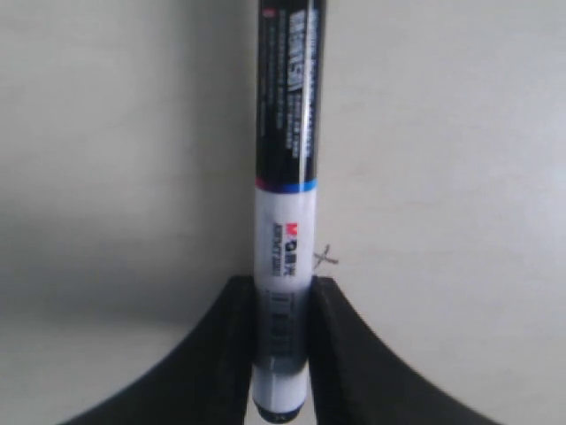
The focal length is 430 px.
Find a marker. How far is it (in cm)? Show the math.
Position in the image: (285, 204)
Endpoints: (254, 210), (314, 212)
Size in the image = √((314 - 254)² + (212 - 210)²) = 60 px
Real size ≈ 1.4 cm
Depth = focal length × real size / size in the image = 430 × 1.4 / 60 = 10.0 cm
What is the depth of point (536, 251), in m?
0.132
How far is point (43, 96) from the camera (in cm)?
10.7
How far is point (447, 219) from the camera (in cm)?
12.6
